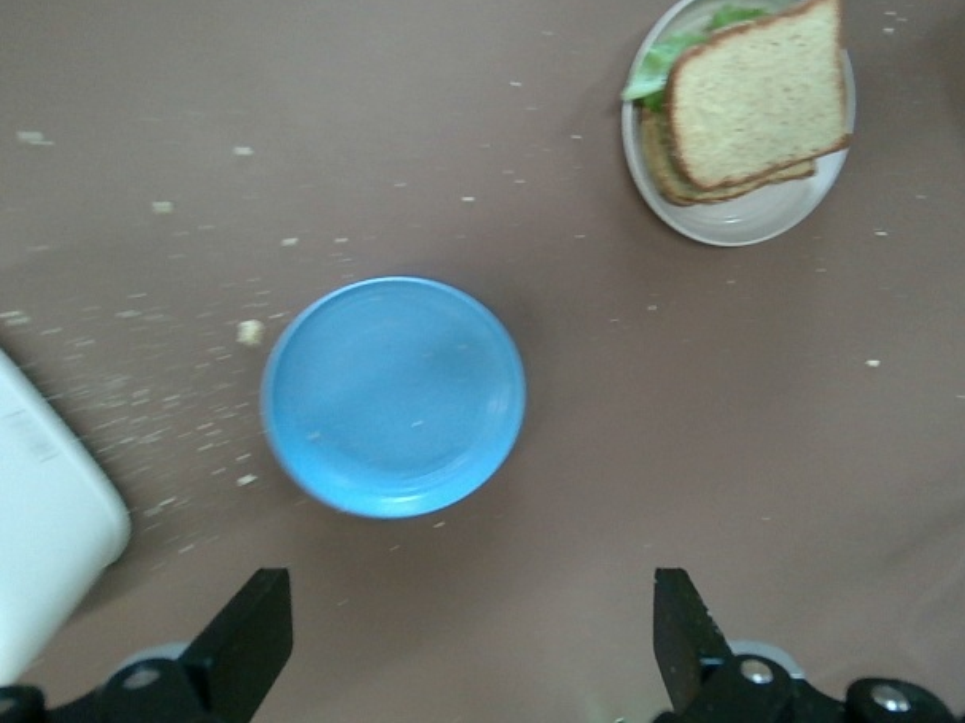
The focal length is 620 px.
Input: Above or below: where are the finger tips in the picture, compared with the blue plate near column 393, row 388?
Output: Below
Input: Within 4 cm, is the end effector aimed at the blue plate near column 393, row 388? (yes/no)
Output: No
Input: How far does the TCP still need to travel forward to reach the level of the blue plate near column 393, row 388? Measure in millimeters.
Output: Approx. 333 mm
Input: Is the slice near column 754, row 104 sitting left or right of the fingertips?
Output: Right
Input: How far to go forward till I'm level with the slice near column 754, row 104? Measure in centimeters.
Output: Approx. 30.2 cm
